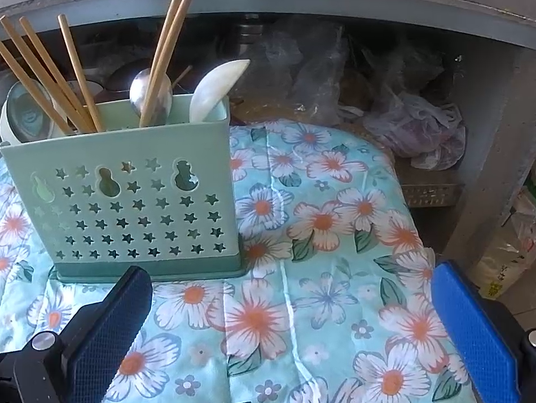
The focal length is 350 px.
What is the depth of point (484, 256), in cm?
75.2
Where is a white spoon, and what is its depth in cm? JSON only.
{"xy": [222, 77], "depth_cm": 20.9}
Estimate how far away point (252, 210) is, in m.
0.34
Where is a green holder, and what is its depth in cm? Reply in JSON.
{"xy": [128, 194], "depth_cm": 22.5}
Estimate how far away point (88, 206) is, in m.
0.23
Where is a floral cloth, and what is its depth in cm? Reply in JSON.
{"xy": [300, 393], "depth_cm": 20.3}
